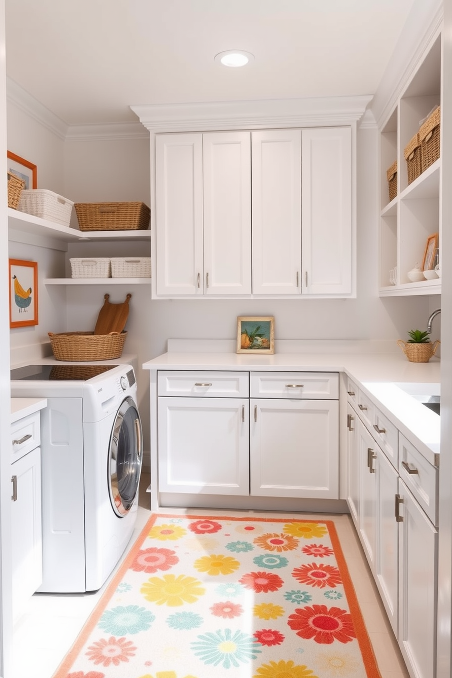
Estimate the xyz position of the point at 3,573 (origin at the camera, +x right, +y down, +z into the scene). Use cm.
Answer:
(-69, 73, 163)

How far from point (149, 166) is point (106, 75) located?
95 centimetres

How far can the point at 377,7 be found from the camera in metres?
2.15

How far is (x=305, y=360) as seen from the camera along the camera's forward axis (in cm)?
323

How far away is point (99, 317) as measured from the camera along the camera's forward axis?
12.2 ft

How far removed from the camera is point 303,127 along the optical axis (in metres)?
3.22

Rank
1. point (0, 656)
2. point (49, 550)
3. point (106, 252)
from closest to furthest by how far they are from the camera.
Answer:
point (0, 656), point (49, 550), point (106, 252)

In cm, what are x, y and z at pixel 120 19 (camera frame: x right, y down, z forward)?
(-45, -136, 221)

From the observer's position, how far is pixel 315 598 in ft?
7.42

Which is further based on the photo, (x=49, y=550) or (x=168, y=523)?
(x=168, y=523)

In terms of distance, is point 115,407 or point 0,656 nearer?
point 0,656

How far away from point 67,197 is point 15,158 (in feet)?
2.41

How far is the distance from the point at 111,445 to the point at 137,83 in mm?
1961

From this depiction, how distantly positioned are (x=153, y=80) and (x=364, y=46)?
1110 millimetres

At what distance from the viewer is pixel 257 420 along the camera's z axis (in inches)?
121

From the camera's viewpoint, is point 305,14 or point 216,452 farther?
point 216,452

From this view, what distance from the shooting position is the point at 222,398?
10.2 ft

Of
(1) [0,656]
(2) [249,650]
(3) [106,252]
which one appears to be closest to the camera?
(1) [0,656]

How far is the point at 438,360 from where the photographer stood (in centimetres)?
317

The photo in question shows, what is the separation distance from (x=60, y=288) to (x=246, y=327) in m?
1.35

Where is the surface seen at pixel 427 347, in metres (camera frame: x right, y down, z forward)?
(1.17, 0.05, 3.06)

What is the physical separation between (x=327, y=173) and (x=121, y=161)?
1.47 metres

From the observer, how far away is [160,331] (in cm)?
373
